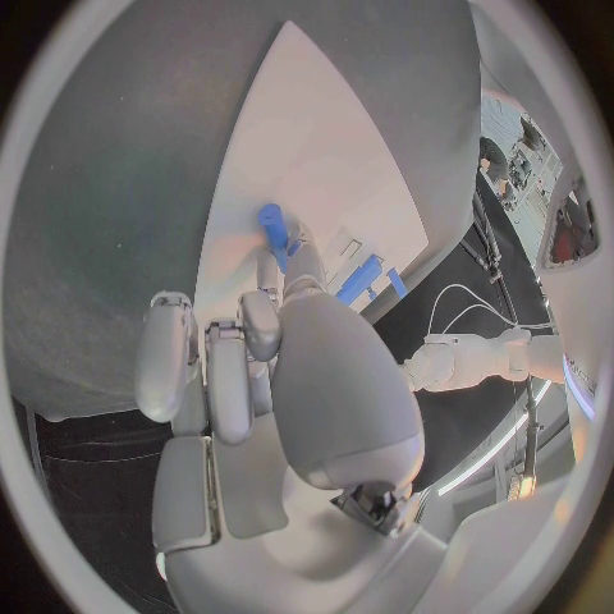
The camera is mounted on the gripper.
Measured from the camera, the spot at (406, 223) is 19 cm away.
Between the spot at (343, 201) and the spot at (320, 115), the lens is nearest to the spot at (320, 115).
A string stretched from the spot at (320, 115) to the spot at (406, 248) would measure 25 cm.
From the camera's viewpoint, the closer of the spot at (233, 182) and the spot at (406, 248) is the spot at (233, 182).
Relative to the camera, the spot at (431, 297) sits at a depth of 60 cm.
